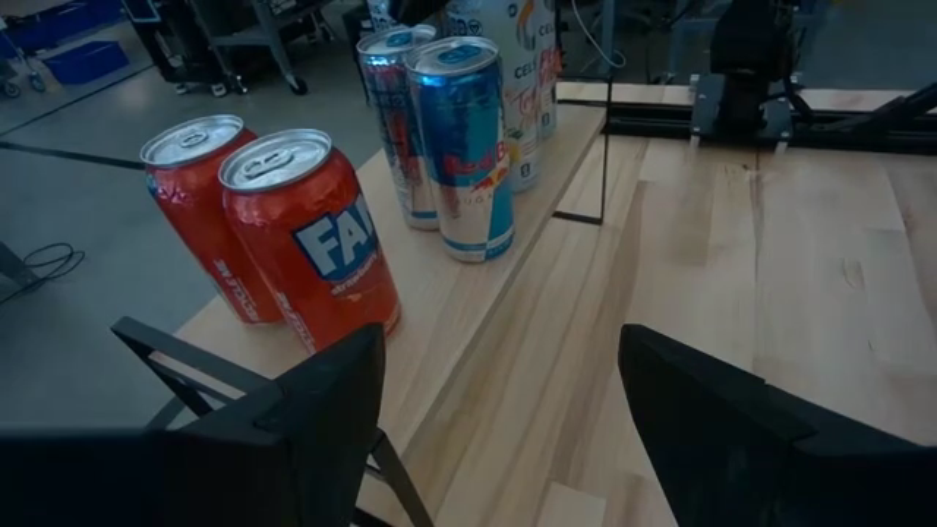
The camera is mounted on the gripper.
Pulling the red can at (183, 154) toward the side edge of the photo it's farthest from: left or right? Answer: right
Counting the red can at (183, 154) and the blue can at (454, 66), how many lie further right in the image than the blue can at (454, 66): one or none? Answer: none
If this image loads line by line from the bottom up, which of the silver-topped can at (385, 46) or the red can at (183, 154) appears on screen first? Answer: the red can
